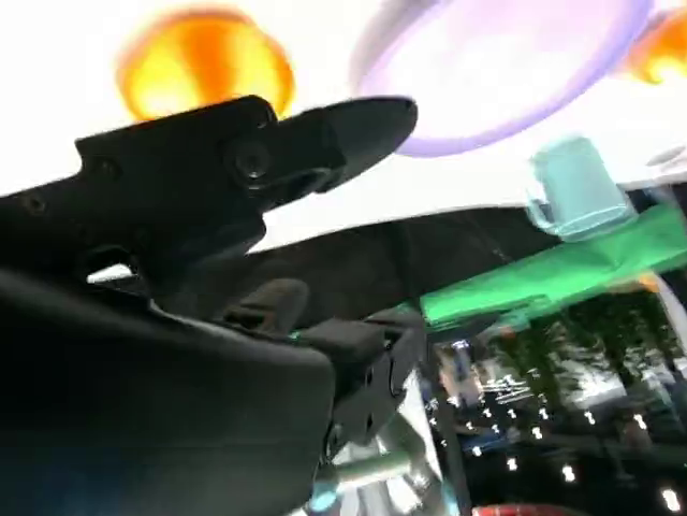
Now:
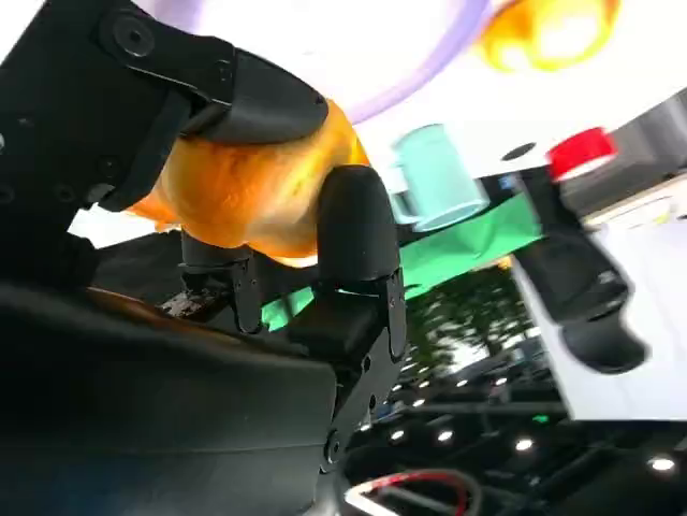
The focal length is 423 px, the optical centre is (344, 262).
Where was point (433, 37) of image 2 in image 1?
[582, 58]
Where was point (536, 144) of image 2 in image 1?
[683, 149]
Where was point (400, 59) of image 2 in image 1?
[550, 80]
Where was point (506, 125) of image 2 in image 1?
[652, 130]
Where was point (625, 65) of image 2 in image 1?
out of view
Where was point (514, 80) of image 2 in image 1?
[664, 86]
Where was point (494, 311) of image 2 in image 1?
[630, 334]
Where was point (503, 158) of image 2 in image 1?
[649, 163]
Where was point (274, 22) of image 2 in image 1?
[449, 61]
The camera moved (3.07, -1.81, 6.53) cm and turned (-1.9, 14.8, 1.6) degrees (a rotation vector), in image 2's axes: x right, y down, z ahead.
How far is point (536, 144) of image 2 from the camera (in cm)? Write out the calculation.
In image 1: (683, 149)
Lens distortion: small
Corrected for the turn = (683, 149) rotated by (1.9, -14.8, -1.6) degrees = (531, 145)
Shift in x = 531 − 536 = -5 px, too small to triangulate
Depth by eye ≈ 63.6 cm
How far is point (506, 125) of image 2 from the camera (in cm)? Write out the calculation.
In image 1: (652, 130)
Lens distortion: small
Corrected for the turn = (652, 130) rotated by (1.9, -14.8, -1.6) degrees = (507, 127)
Shift in y = 127 − 125 = 2 px, too small to triangulate
Depth by eye ≈ 50.9 cm
